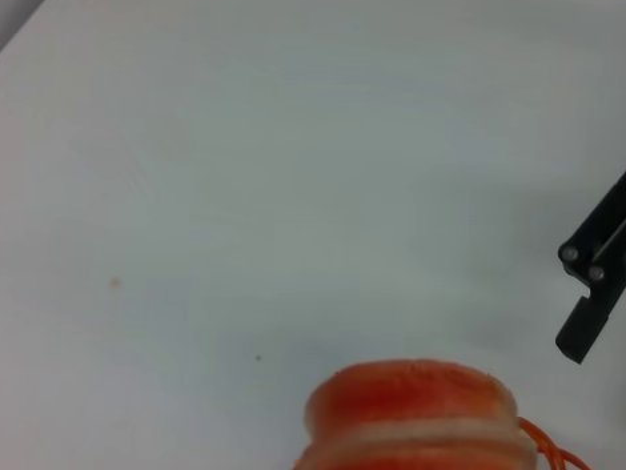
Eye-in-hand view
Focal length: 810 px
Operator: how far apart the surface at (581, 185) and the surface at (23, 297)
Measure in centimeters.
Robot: About 26.9cm, straight-line.
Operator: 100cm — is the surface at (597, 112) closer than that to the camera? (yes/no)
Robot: Yes.
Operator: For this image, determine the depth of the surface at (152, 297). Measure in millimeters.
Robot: Close to 366mm.
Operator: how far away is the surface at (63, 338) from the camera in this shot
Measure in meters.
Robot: Roughly 0.352m.
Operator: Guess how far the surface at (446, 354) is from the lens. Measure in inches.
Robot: Close to 13.3in.
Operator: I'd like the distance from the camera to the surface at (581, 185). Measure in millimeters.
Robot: Around 401mm.
